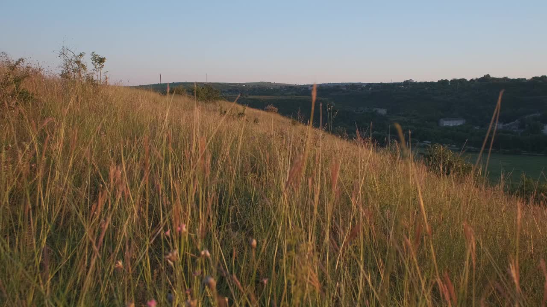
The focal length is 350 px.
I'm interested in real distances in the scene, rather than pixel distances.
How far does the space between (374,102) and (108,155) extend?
6318 cm

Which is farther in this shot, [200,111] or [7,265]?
[200,111]

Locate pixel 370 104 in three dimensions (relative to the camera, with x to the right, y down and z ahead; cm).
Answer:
(1663, -837, 6047)

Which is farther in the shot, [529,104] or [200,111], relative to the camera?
[529,104]

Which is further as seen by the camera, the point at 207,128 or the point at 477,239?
the point at 207,128

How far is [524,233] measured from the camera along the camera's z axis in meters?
2.15

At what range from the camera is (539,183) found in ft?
46.6

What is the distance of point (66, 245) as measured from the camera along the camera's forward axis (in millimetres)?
1309

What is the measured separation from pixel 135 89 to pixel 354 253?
26.0 ft

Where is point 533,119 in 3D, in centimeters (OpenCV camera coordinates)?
(2973, -388, 4041)

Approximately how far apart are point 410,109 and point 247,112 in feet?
165

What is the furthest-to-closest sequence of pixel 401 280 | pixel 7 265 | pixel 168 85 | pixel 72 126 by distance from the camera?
1. pixel 72 126
2. pixel 168 85
3. pixel 401 280
4. pixel 7 265

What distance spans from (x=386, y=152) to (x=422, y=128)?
1610cm

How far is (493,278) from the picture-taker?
1474 millimetres

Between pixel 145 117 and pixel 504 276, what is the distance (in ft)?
11.6

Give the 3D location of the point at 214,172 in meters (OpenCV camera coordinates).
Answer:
(-0.43, 0.13, 2.54)

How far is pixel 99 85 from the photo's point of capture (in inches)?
184

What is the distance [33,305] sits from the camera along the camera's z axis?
109cm

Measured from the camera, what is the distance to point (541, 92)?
5291cm

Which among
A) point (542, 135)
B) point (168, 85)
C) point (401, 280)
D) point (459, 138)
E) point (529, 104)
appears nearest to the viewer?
point (401, 280)

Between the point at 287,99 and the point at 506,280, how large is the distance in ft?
153

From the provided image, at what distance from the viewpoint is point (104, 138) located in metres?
2.46

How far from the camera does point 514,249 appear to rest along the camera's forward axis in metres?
1.92
